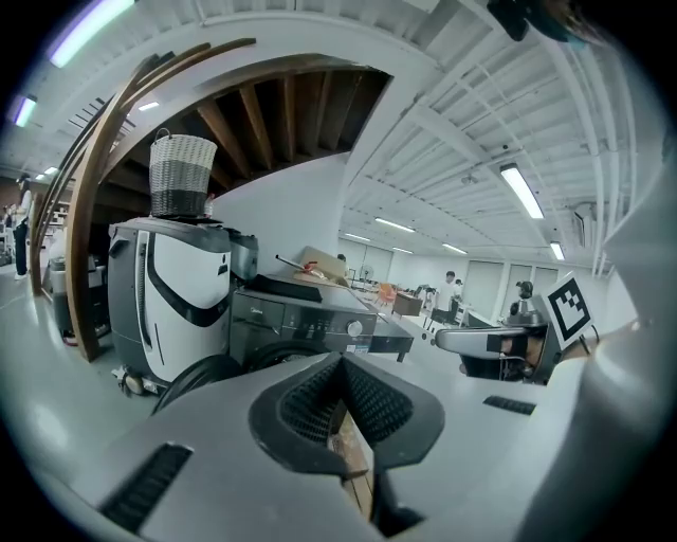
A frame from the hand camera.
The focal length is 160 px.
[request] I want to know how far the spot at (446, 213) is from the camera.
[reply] About 3.08 meters
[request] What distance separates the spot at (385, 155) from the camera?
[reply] About 1.91 meters
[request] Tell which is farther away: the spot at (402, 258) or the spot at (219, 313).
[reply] The spot at (402, 258)
